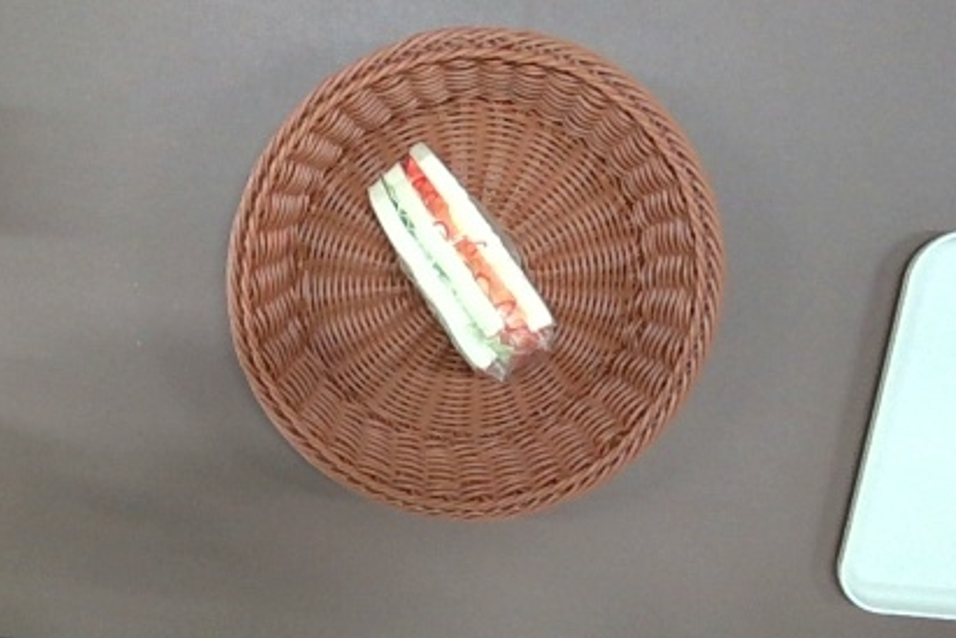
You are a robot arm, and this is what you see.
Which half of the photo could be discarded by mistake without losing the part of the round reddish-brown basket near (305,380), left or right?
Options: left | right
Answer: right
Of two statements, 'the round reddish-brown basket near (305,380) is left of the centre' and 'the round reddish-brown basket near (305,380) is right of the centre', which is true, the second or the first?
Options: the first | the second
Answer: the first
